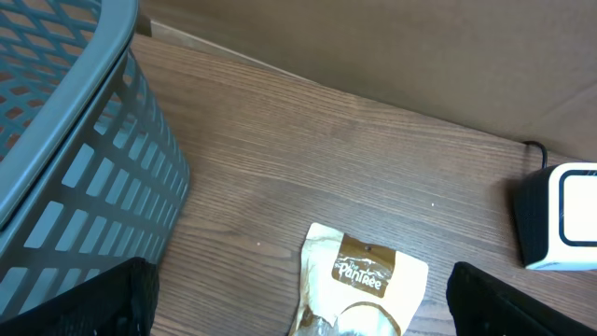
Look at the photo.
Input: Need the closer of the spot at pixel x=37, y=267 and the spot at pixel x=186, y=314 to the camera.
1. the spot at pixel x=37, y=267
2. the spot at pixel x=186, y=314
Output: 1.
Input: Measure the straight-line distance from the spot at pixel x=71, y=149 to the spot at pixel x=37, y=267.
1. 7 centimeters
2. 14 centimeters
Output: 1.
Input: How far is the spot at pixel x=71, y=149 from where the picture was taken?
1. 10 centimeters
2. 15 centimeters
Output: 2.
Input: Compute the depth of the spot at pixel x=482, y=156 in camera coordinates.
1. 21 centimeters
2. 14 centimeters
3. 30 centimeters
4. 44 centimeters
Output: 4.
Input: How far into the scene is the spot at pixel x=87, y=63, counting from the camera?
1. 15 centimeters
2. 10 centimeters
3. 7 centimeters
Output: 1.
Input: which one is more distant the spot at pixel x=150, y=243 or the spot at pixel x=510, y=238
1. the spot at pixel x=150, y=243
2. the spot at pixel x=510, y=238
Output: 2.
